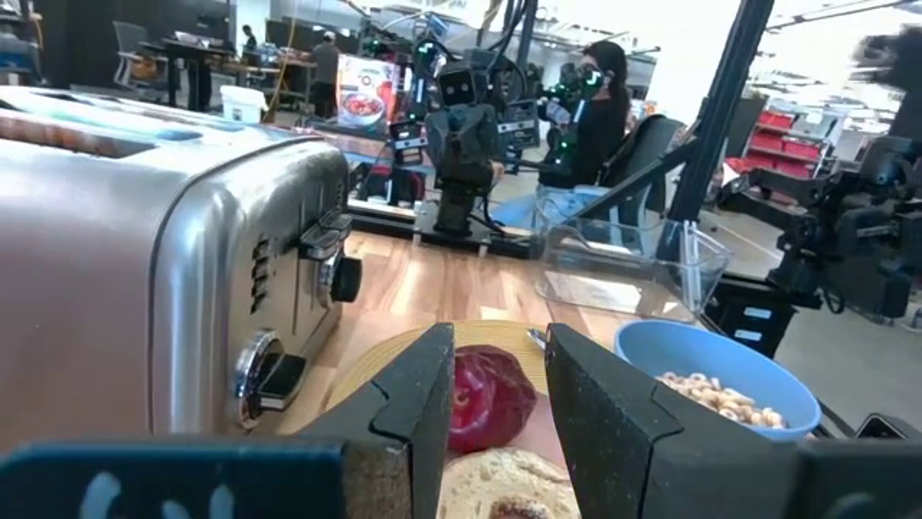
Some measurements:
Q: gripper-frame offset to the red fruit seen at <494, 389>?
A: 0.9 cm right, 12.1 cm down and 15.5 cm forward
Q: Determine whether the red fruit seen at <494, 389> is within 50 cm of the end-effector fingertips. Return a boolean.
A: true
